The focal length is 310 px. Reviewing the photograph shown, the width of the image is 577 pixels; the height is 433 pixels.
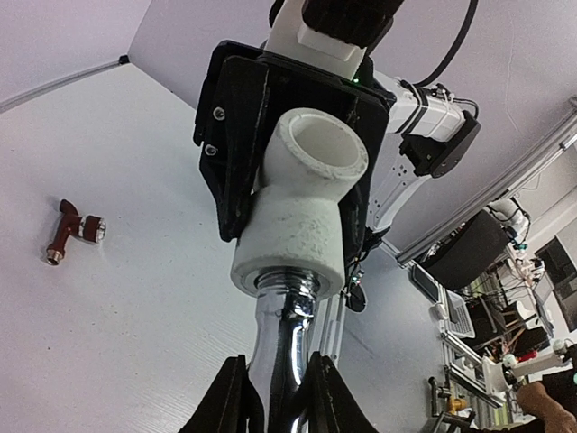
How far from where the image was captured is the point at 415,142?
449 millimetres

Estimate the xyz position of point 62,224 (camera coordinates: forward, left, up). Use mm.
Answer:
(363, 312, -18)

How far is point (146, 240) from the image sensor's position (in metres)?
0.46

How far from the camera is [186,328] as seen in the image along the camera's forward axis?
415mm

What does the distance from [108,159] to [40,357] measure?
368 millimetres

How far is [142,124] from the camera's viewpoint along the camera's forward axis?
616 millimetres

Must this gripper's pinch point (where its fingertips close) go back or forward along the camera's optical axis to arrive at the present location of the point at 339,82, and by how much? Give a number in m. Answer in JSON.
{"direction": "forward", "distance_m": 0.048}

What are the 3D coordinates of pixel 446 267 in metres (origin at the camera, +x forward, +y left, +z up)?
(1.381, -0.839, -0.284)

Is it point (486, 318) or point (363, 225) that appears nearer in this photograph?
point (363, 225)

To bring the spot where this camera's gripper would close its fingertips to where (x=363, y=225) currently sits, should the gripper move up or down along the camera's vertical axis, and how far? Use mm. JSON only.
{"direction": "up", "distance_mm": 47}

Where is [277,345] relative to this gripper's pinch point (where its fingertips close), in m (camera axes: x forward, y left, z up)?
(-0.013, 0.001, 0.014)

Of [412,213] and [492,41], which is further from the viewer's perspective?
[412,213]

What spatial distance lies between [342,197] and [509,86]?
77.1 cm

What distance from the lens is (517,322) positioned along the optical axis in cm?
307.2

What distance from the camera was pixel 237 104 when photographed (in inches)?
4.48

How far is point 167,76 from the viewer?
2.521ft

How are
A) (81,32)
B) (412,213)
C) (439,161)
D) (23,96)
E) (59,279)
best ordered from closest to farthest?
(59,279) → (439,161) → (23,96) → (81,32) → (412,213)

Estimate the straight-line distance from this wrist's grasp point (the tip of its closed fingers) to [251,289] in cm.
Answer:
2.8

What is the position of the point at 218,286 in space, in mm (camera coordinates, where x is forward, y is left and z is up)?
(496, 104, -126)

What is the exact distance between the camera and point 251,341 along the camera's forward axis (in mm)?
467

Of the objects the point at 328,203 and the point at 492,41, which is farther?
the point at 492,41

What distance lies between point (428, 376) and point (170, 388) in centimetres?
65.3

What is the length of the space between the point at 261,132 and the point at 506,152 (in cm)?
82.2

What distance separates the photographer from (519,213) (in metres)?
1.64

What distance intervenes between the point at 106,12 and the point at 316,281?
2.558 feet

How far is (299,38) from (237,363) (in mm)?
139

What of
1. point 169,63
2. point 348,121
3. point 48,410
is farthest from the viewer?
point 169,63
